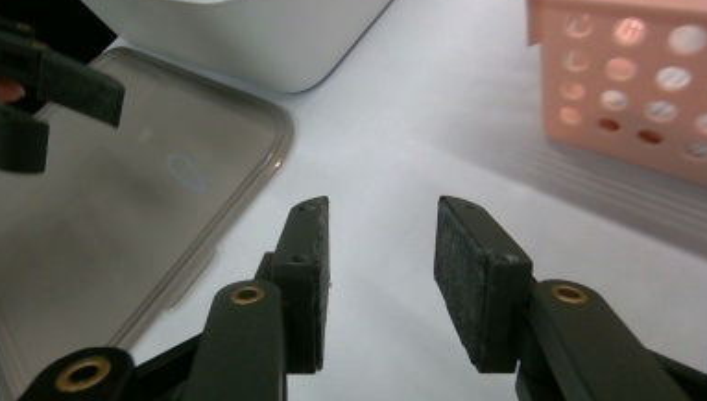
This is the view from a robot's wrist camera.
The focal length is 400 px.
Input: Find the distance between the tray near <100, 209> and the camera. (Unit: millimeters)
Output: Approximately 291 millimeters
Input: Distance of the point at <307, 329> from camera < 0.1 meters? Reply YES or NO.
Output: YES
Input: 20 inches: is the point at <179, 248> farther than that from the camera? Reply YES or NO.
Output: NO
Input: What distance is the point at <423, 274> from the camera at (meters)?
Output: Approximately 0.181 meters
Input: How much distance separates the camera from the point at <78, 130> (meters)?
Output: Approximately 0.366 meters
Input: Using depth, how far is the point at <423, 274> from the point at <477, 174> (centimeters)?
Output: Approximately 5.7 centimeters
